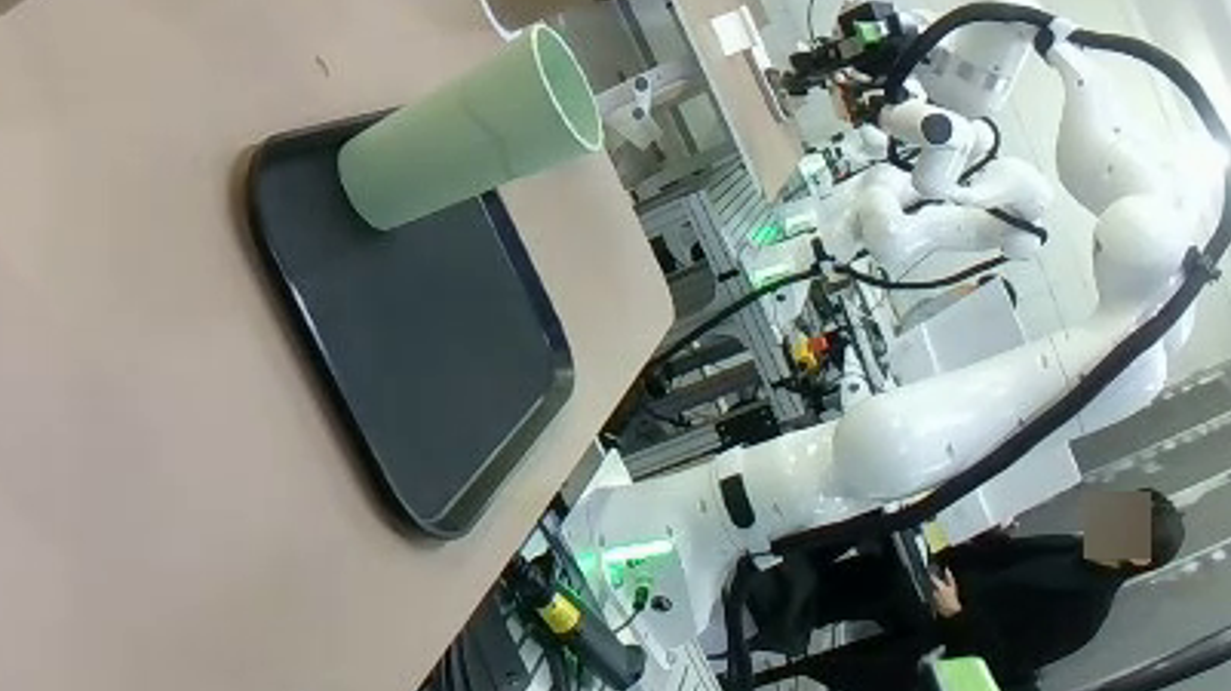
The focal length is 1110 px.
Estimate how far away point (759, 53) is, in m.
3.010
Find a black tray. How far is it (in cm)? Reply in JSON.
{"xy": [431, 330], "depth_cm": 74.2}
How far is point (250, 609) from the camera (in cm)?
48.3
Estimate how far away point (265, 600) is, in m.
0.496
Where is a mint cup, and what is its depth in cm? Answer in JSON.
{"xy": [520, 115], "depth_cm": 64.6}
